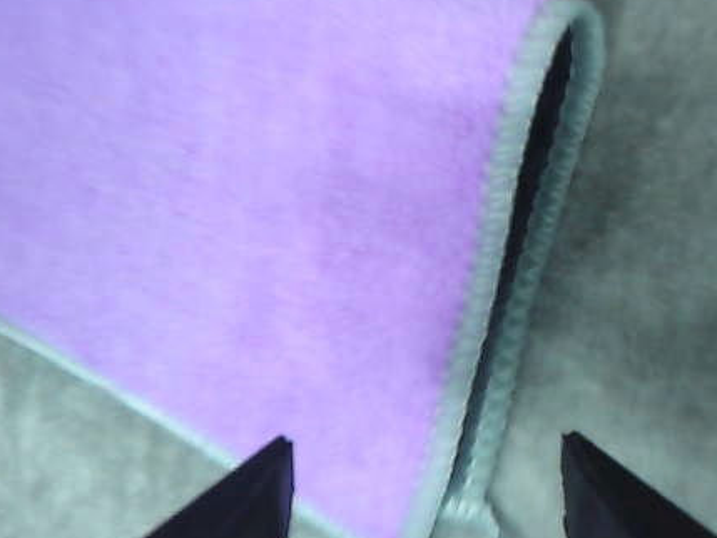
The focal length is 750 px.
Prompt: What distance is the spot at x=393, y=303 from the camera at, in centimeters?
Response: 16.0 centimeters

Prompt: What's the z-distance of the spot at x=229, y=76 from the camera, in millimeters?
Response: 183 millimeters

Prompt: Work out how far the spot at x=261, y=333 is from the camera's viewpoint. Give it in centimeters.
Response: 18.7 centimeters

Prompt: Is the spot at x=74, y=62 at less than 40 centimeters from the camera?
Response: Yes

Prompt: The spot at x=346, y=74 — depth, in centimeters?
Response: 16.0 centimeters

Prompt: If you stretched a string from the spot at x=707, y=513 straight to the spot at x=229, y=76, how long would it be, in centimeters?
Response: 14.0 centimeters

